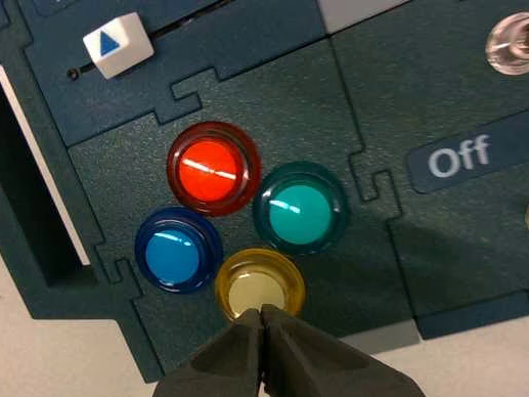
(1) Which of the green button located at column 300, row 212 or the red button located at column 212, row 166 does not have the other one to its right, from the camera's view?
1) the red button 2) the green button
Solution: 2)
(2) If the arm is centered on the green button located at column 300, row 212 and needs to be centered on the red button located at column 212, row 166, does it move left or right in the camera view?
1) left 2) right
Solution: 1)
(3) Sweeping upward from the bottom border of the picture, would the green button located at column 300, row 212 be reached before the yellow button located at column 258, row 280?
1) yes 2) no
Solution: 2)
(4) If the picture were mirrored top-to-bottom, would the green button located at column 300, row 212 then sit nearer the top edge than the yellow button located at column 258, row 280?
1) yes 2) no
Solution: 2)
